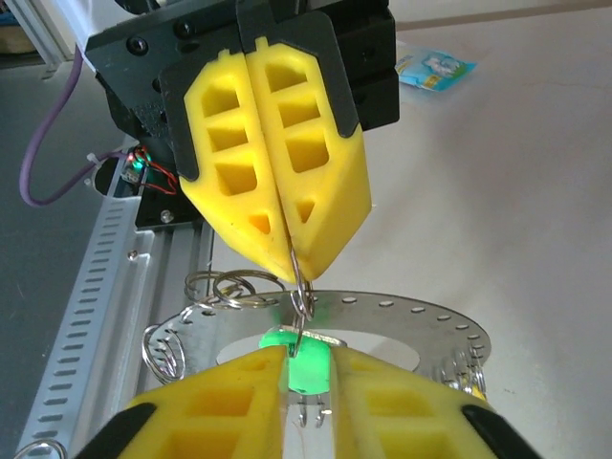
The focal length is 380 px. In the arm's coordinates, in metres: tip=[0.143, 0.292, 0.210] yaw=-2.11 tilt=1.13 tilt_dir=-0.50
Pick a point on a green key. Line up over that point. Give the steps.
Green key: pixel (306, 368)
Going straight down, the gripper lands: below the image
Offset right in the image ≈ -0.003 m
Offset up in the image ≈ 0.007 m
Image right, in the arm's axes = (cos(yaw), sin(yaw)) = (cos(-2.11), sin(-2.11)) = (-0.513, -0.858)
Image up, in the arm's axes = (-sin(yaw), cos(yaw)) = (0.858, -0.513)
Move = offset right × image right + offset up × image up = -0.003 × (-0.513, -0.858) + 0.007 × (0.858, -0.513) = (0.008, -0.001) m
Target = tip + move = (0.143, 0.292) + (0.008, -0.001) = (0.151, 0.291) m
Length of the move = √(0.008² + (-0.001)²) = 0.008 m
Lined up to begin with (within 0.02 m)? 0.008 < 0.02, so yes
